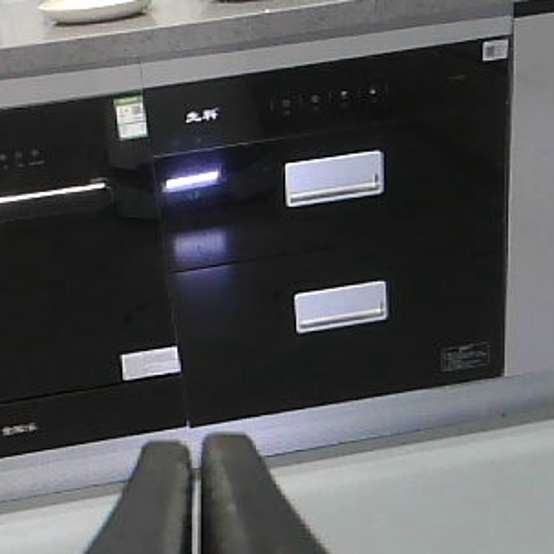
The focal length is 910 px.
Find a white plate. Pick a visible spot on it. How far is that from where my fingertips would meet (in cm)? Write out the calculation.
Where the fingertips would meet: pixel (193, 502), depth ≈ 12.0 cm
White plate: pixel (121, 2), depth ≈ 144.9 cm
Forward = object depth − fingertip depth = 144.9 − 12.0 = 132.9 cm
Right of the fingertips ≈ -11.1 cm
Down from the fingertips ≈ -45.8 cm
Total distance = √(forward² + right² + down²) = √(132.9² + (-11.1)² + (-45.8)²) = 141.0 cm
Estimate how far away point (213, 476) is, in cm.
10.7
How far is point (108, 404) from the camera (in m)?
1.61
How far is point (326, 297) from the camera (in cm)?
157.7
